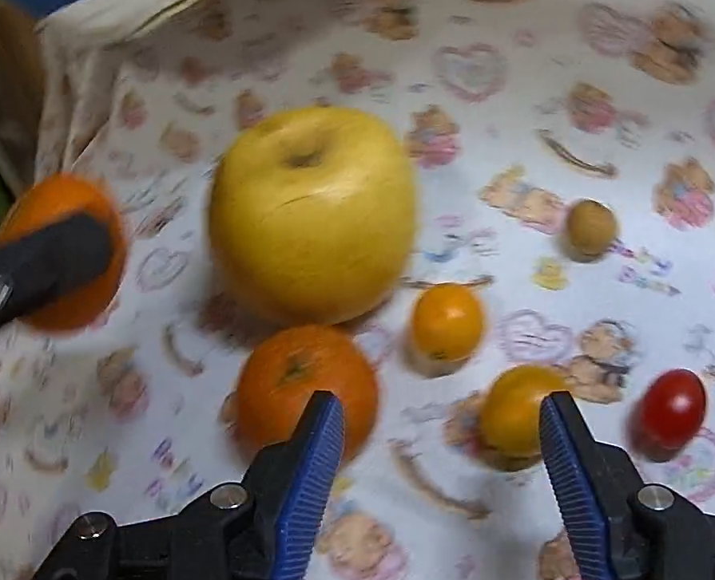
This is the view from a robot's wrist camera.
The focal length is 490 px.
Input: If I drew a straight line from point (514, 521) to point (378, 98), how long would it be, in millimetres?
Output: About 220mm apart.
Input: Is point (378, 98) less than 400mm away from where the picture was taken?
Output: Yes.
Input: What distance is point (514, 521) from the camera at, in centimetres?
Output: 13.8cm from the camera.
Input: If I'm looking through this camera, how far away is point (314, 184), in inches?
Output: Roughly 6.5in from the viewpoint.
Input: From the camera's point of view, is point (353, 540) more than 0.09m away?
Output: Yes.
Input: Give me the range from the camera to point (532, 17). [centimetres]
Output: Somewhere near 17.8cm.
